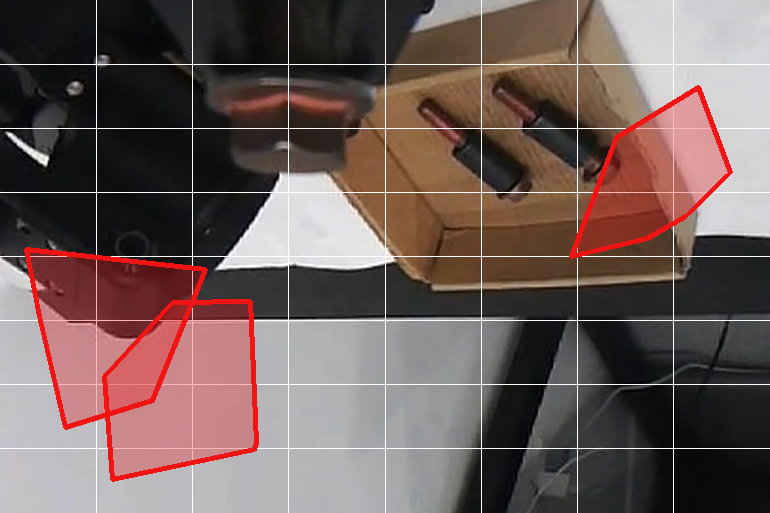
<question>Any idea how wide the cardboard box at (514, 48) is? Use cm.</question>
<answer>Approximately 16.5 cm.</answer>
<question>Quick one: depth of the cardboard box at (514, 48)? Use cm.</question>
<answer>Maybe 39.8 cm.</answer>
